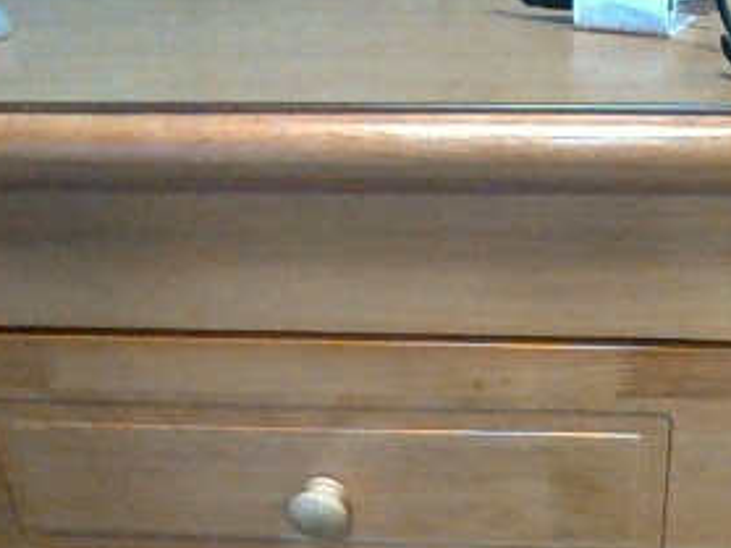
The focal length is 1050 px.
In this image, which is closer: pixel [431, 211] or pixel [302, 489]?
pixel [431, 211]
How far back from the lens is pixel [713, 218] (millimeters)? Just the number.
370
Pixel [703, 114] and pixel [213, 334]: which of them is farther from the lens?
pixel [213, 334]
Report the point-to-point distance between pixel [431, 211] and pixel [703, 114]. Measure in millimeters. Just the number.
103
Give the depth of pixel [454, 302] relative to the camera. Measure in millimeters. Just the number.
406
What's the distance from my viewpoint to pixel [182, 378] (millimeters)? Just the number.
445
